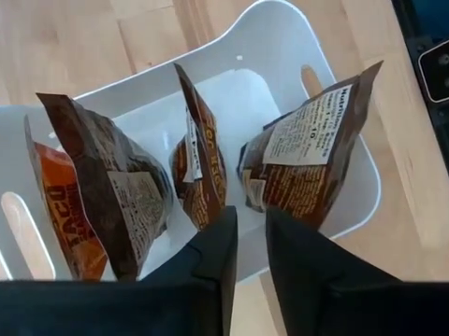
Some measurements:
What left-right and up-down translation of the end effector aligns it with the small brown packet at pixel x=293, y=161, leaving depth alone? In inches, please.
It needs 1.0 inches to the right and 0.3 inches up.
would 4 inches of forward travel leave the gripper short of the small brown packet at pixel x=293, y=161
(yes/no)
No.
